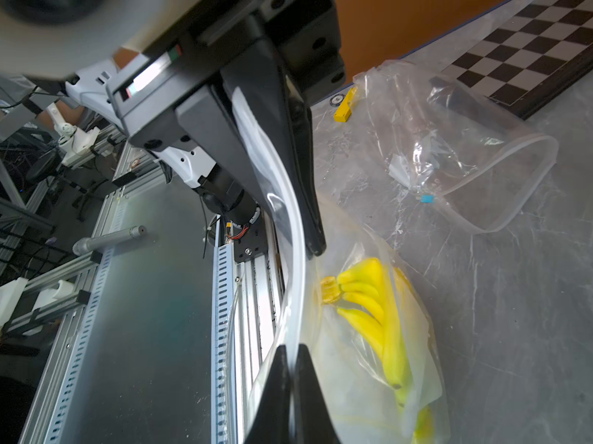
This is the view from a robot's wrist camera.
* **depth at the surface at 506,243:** 336 millimetres
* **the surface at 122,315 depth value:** 548 millimetres
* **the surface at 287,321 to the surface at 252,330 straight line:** 345 millimetres
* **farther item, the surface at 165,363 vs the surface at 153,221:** the surface at 153,221
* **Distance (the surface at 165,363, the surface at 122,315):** 183 millimetres
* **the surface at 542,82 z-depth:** 385 millimetres
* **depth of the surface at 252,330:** 415 millimetres
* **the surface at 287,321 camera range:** 104 millimetres
